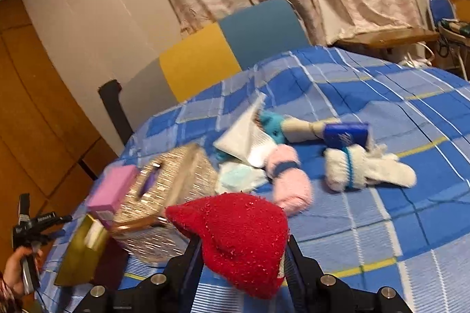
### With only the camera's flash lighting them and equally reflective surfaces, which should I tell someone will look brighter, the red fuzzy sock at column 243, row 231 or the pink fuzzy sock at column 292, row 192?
The red fuzzy sock

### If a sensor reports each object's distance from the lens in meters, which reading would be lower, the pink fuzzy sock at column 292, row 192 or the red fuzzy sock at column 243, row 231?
The red fuzzy sock

